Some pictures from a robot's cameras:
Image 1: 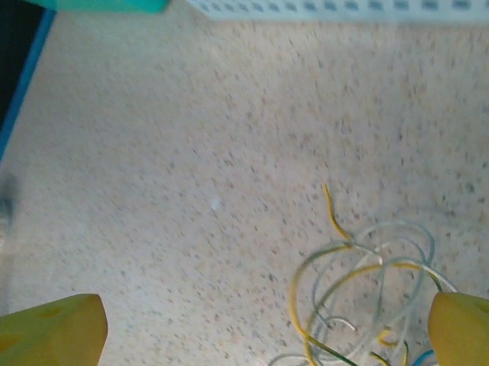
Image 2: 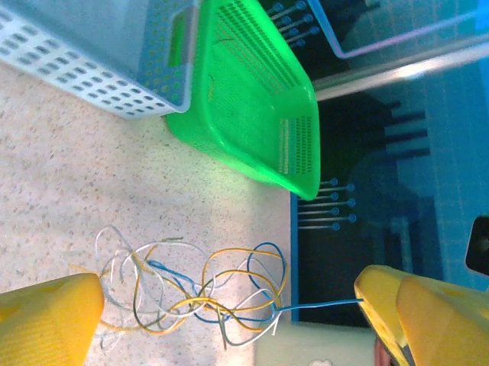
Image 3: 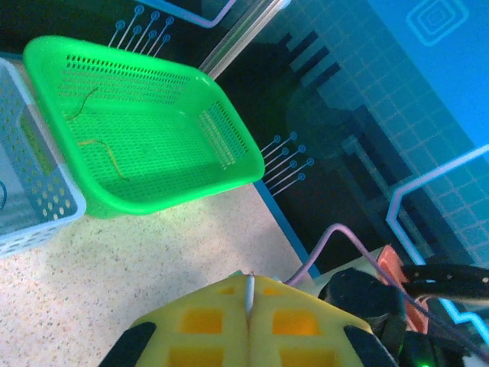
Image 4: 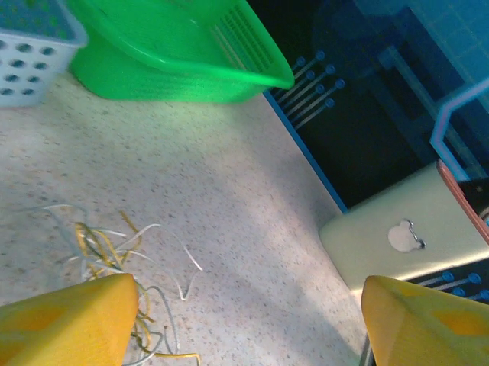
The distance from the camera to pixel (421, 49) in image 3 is 54 centimetres.
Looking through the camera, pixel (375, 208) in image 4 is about 43 centimetres away.
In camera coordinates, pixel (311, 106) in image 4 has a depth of 65 centimetres.
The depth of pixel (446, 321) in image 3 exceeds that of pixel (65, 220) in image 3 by 31 centimetres.
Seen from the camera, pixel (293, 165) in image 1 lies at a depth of 23 centimetres.
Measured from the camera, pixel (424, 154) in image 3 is 58 centimetres away.
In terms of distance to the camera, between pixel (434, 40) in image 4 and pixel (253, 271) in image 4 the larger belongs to pixel (434, 40) in image 4.
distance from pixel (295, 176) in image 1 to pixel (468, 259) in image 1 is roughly 11 centimetres
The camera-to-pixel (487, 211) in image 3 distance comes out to 54 centimetres.
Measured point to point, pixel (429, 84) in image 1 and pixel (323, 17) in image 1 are 8 centimetres apart.
